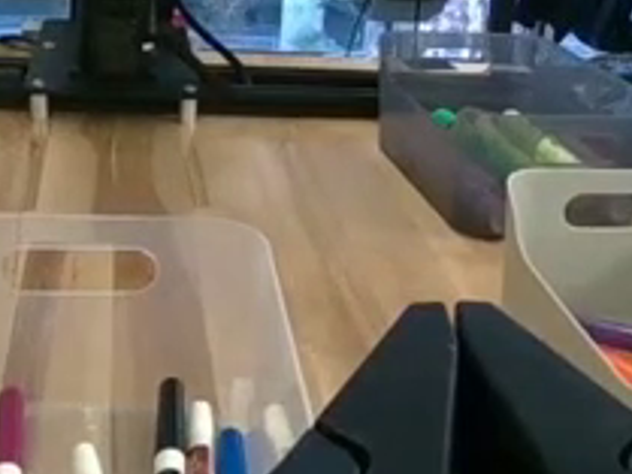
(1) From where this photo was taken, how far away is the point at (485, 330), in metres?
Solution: The depth is 0.096 m.
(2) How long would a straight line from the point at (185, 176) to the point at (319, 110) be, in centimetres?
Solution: Somewhere around 17.4 cm.
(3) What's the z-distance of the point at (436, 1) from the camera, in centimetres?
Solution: 316.1 cm from the camera.
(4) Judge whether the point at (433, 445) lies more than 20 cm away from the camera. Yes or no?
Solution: No.
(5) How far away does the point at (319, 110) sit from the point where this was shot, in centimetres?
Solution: The point at (319, 110) sits about 77.3 cm away.
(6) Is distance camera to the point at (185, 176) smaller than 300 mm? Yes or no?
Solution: No.
